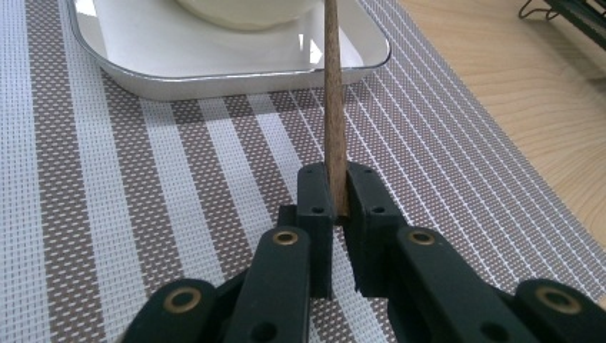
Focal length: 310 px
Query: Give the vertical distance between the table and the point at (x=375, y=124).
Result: 0.0 cm
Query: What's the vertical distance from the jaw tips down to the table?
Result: 1.6 cm
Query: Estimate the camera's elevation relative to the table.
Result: 10.7 cm
